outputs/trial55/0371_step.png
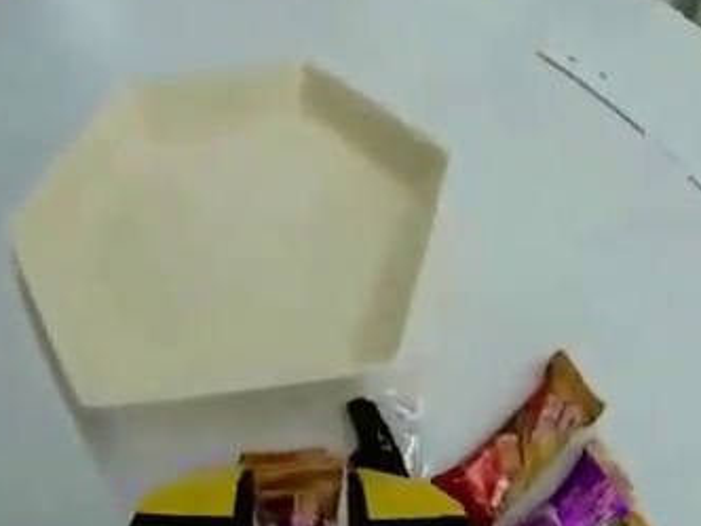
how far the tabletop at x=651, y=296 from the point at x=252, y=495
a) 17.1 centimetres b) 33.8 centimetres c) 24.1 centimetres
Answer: c
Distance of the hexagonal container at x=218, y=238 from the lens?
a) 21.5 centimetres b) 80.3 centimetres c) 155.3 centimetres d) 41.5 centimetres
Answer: a
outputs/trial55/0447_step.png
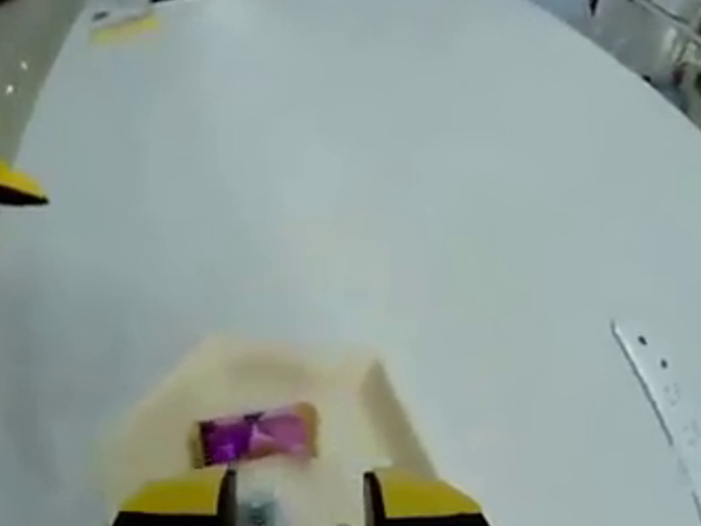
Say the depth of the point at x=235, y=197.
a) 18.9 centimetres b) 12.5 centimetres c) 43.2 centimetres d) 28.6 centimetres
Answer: c
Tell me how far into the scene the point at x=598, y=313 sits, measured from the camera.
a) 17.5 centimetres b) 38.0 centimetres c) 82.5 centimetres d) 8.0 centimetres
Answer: b
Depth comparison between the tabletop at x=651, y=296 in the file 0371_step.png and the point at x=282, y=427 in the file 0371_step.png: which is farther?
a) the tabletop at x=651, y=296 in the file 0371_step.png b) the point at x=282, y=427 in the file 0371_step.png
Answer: a
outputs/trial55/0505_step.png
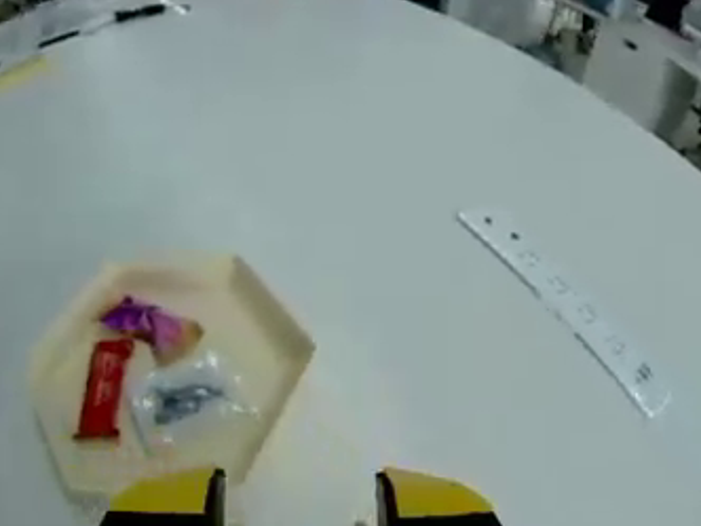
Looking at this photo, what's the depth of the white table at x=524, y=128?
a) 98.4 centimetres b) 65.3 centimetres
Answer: b
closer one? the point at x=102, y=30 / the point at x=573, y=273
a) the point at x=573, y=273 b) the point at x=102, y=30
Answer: a
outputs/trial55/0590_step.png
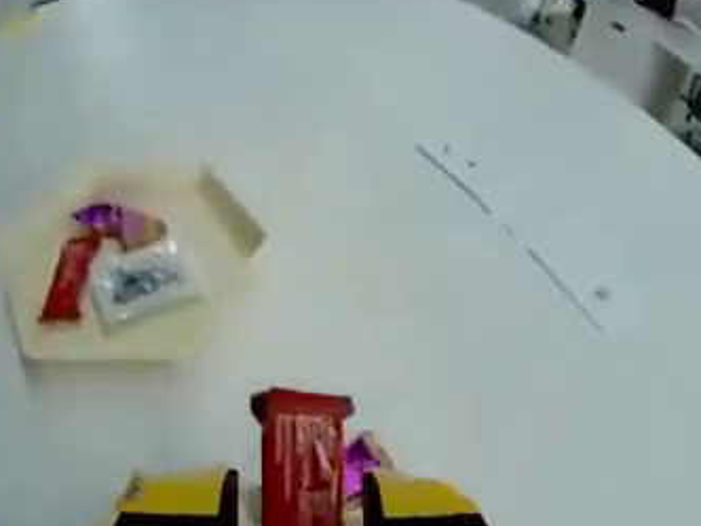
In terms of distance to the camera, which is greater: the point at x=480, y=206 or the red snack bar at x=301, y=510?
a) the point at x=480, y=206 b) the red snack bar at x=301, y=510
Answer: a
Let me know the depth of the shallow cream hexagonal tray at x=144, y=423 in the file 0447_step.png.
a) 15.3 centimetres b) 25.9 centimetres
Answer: b
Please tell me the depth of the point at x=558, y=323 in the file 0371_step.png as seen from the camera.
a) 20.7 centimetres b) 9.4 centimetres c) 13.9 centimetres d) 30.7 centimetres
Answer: a
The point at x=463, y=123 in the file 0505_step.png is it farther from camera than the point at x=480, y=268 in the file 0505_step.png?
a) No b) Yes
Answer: b
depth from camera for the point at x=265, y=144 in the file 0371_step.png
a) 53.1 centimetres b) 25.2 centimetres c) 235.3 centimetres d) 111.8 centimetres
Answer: b
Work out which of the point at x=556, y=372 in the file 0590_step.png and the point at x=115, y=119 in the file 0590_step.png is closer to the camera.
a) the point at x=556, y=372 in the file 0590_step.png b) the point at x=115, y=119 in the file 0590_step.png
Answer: a
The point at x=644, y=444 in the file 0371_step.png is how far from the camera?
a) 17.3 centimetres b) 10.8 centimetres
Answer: a
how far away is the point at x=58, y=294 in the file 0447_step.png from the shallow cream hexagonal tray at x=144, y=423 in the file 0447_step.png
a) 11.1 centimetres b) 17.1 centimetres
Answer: b
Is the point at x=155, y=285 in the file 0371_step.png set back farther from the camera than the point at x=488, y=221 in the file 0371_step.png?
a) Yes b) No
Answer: b
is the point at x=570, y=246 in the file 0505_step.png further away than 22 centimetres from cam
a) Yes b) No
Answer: a
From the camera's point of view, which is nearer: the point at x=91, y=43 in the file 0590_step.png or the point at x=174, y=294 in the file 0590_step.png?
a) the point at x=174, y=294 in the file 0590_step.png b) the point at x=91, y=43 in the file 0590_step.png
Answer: a
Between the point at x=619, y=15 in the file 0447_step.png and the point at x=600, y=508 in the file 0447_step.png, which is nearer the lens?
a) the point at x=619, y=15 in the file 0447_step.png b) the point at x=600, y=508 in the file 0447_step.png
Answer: b
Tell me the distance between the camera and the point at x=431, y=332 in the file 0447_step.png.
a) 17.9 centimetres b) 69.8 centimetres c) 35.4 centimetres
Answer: c
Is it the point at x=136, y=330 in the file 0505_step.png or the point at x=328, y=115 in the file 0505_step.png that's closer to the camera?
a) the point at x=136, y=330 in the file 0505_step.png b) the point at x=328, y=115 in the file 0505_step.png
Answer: a
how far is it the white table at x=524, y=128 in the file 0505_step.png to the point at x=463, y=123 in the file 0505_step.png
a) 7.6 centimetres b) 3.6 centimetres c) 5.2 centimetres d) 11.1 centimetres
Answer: d
